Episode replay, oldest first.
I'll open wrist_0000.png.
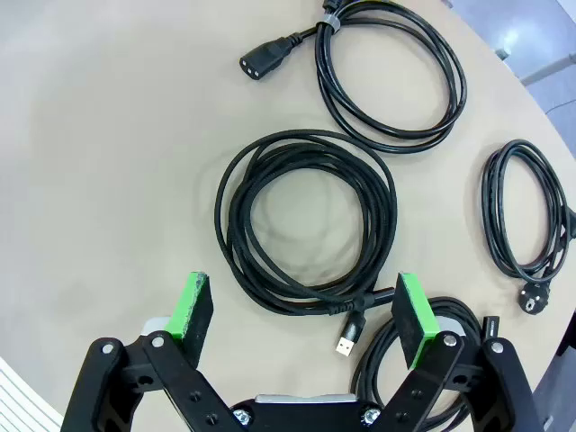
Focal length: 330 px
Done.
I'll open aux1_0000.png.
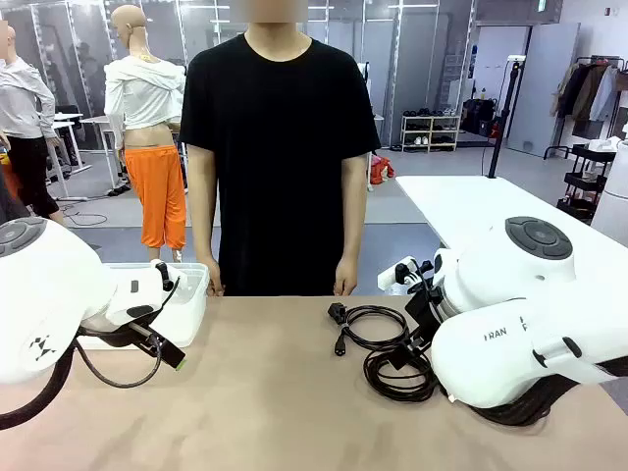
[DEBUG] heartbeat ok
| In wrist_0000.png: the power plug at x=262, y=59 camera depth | 0.238 m |
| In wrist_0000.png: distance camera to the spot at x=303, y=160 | 0.245 m |
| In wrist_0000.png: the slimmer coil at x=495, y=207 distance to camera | 0.271 m |
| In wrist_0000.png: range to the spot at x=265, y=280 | 0.237 m |
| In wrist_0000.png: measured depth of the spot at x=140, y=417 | 0.225 m |
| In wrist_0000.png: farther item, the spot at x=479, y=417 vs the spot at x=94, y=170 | the spot at x=94, y=170 |
